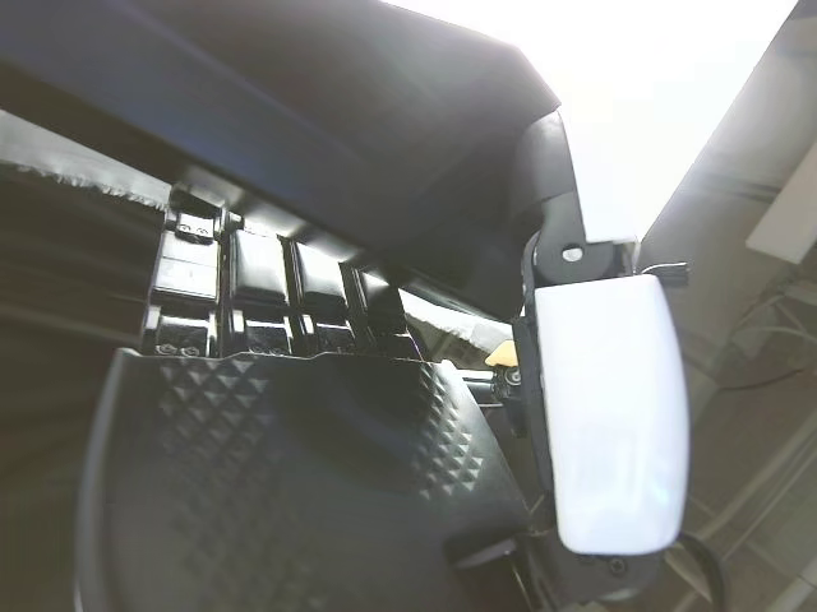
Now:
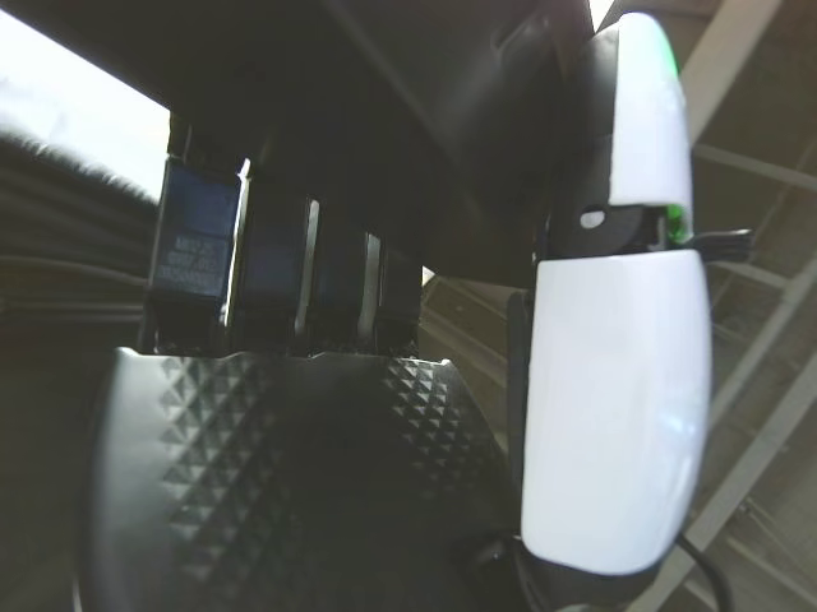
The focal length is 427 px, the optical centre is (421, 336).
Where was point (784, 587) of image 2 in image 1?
out of view
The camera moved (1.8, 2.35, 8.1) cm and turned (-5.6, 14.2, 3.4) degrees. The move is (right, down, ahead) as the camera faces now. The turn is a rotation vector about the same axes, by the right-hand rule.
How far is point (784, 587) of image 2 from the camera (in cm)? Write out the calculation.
Same point in image 1: out of view, so can't triangulate
Depth by eye ≈ 188.4 cm
